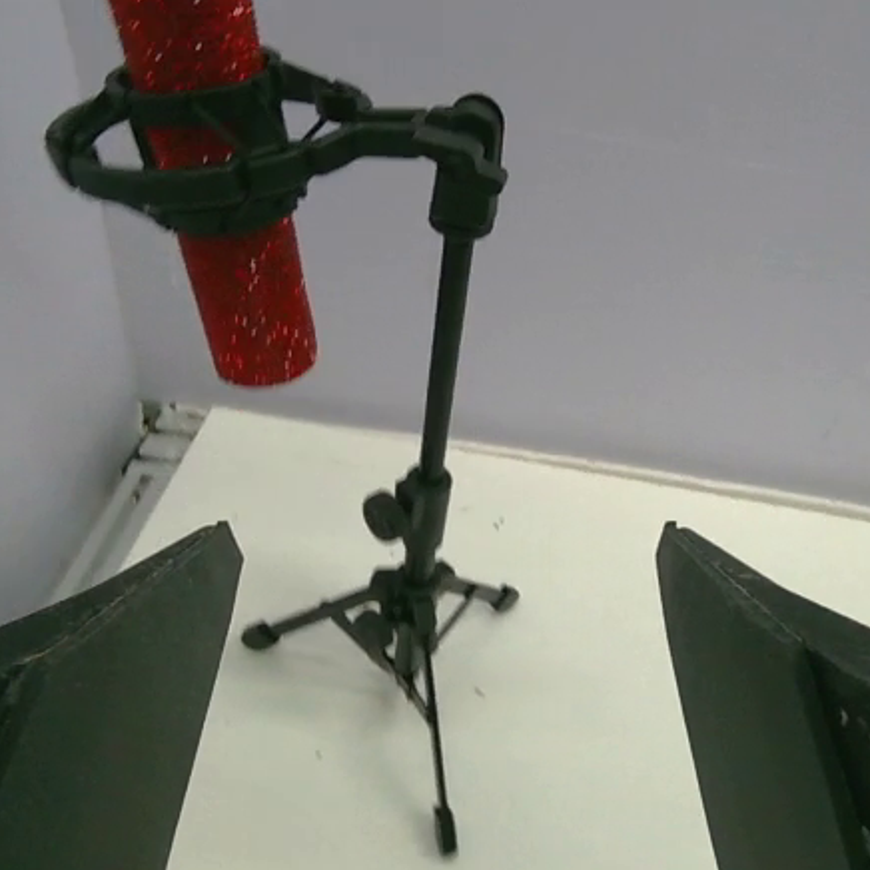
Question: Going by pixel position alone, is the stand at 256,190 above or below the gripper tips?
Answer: above

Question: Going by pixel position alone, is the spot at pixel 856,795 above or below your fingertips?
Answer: below

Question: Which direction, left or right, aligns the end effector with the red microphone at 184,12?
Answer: left

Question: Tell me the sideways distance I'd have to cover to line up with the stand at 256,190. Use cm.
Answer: 6 cm to the left

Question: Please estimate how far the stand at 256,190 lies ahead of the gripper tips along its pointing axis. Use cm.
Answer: approx. 12 cm

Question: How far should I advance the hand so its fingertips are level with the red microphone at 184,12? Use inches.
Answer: approx. 6 in

